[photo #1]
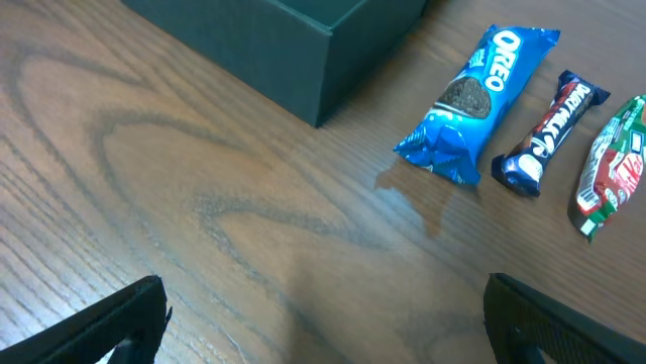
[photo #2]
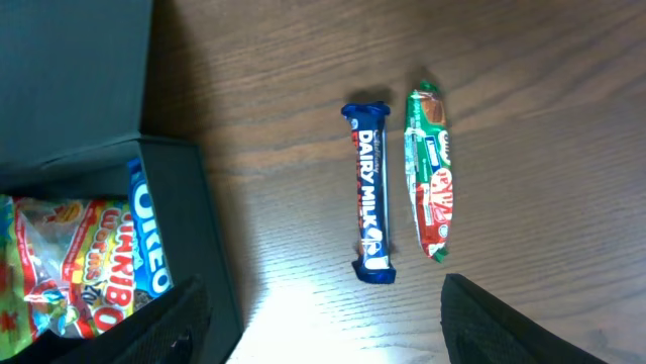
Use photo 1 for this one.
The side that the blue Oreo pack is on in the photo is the right.
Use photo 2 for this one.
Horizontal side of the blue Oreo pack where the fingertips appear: right
